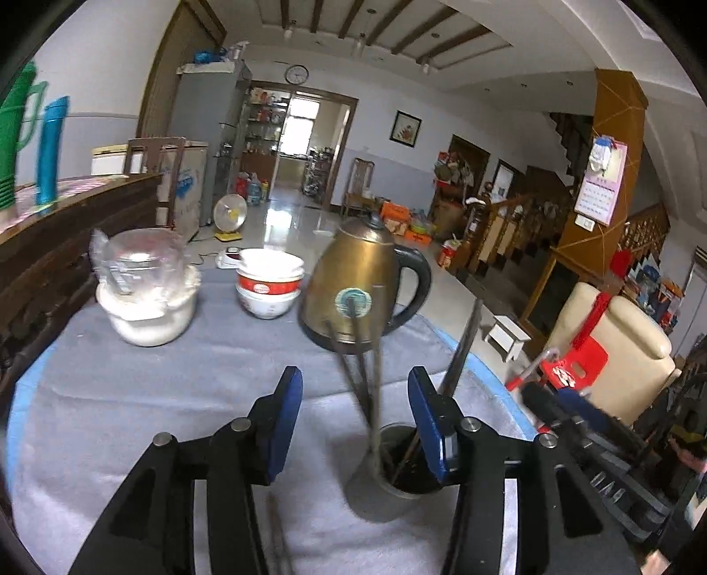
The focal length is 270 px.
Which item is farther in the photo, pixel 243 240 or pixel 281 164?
pixel 281 164

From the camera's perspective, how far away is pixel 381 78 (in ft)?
10.830

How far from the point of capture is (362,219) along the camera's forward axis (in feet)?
1.378

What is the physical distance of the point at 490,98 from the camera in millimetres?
3208

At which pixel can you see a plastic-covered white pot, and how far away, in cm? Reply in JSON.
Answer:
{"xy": [146, 301], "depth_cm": 29.1}

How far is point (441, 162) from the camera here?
14.029 ft

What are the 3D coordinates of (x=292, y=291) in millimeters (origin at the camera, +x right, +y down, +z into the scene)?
(-103, -21, 463)

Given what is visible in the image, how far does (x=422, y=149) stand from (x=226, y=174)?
10.822ft

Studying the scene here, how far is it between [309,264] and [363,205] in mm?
2314

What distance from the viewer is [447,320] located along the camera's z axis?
2.052m

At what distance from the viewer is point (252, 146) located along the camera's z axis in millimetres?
3676

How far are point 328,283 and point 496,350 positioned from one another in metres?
1.836

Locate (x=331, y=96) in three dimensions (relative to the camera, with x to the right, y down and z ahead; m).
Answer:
(-0.327, -3.295, 3.391)

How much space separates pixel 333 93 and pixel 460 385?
456.3cm

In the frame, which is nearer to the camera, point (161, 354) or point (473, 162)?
point (161, 354)

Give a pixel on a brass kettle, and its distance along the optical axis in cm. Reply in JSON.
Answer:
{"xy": [358, 292], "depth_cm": 41.8}

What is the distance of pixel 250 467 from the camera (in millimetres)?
67

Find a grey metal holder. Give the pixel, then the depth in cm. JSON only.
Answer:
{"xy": [385, 487], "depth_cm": 18.3}

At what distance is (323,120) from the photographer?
150.42 inches

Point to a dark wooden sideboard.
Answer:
(53, 248)

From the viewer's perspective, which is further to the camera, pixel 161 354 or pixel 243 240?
pixel 243 240
